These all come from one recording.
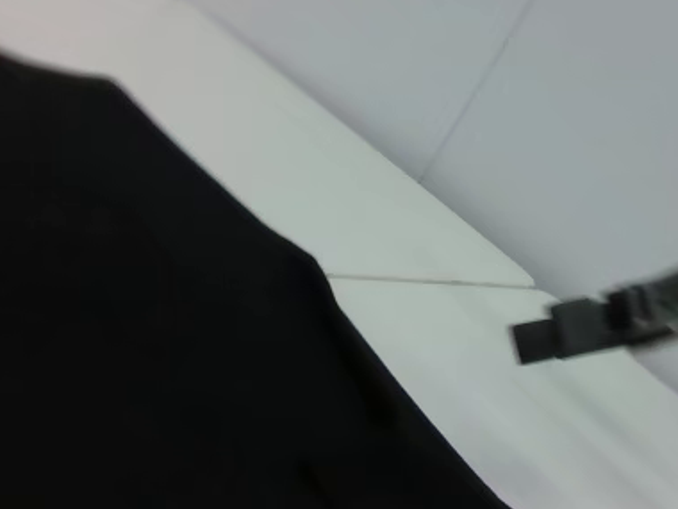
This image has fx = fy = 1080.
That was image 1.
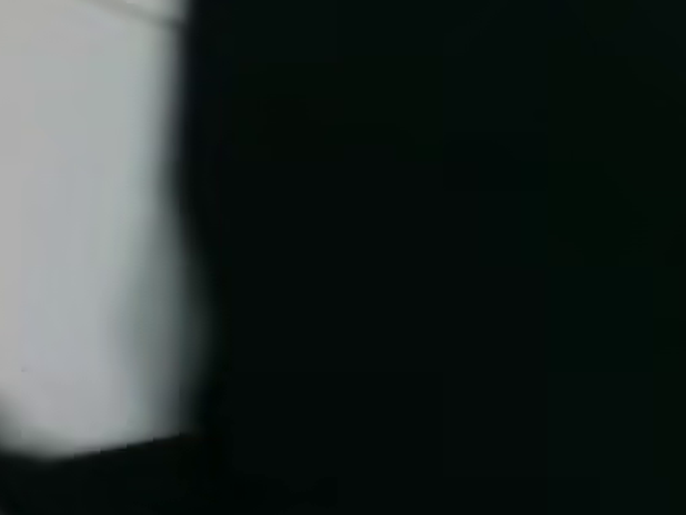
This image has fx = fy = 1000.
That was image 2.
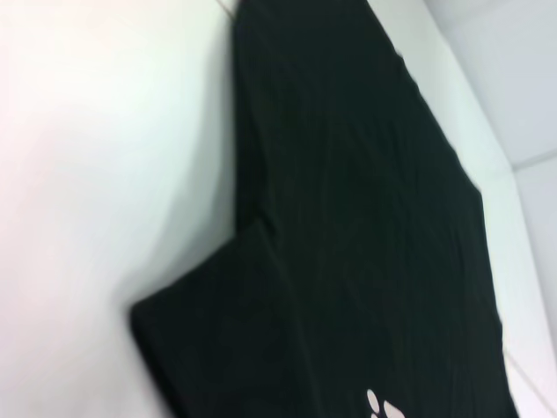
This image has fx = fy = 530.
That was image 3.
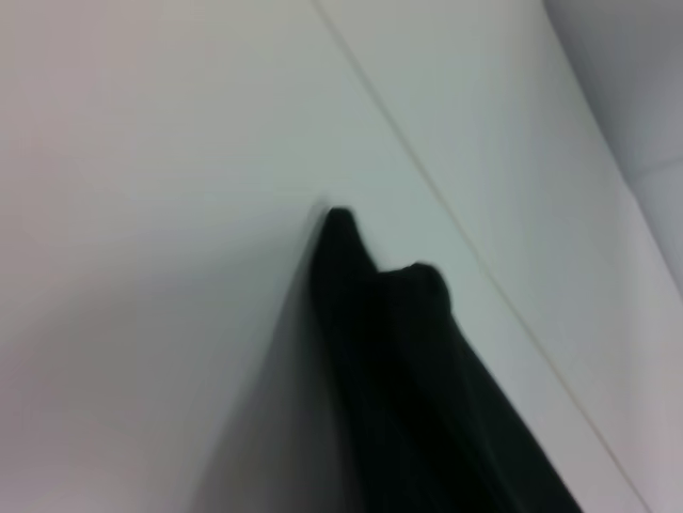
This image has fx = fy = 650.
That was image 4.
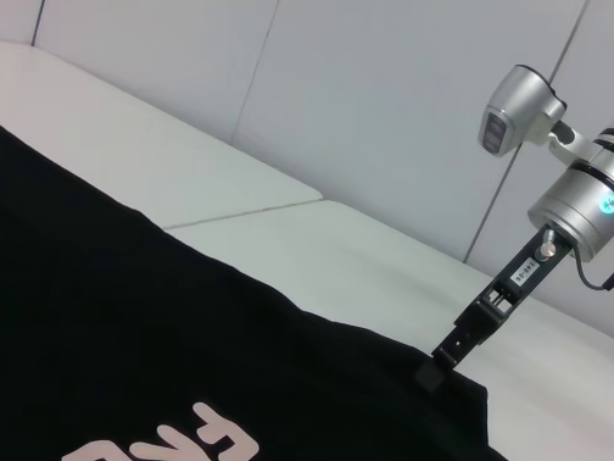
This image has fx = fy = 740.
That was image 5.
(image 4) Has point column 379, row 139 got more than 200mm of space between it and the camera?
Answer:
Yes
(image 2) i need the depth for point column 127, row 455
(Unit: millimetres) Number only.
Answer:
243
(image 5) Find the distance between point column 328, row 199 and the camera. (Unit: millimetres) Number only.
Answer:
962
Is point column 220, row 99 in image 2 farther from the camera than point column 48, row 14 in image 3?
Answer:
Yes
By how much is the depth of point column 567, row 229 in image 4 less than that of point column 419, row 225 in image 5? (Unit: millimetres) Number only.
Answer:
300
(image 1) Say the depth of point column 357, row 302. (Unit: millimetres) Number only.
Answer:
687
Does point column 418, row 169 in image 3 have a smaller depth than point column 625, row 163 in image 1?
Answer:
Yes
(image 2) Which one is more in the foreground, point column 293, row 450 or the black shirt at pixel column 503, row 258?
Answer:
point column 293, row 450
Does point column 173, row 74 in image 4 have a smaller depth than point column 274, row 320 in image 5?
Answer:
Yes
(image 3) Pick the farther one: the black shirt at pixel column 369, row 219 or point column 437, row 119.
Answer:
point column 437, row 119
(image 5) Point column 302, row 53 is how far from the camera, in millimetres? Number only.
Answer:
951
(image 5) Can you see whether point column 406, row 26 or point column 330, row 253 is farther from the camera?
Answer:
point column 406, row 26
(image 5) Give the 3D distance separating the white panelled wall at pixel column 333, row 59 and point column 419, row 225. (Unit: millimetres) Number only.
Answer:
234
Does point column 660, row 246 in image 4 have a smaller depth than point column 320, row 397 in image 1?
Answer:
No
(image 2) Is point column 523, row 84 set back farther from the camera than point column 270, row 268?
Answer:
Yes
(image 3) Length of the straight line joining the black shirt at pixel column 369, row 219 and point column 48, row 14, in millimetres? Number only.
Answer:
267
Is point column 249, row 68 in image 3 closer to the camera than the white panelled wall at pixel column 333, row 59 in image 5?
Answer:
Yes
